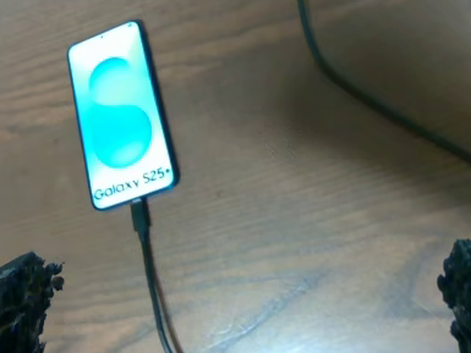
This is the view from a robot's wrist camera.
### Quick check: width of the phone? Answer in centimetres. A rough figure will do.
7

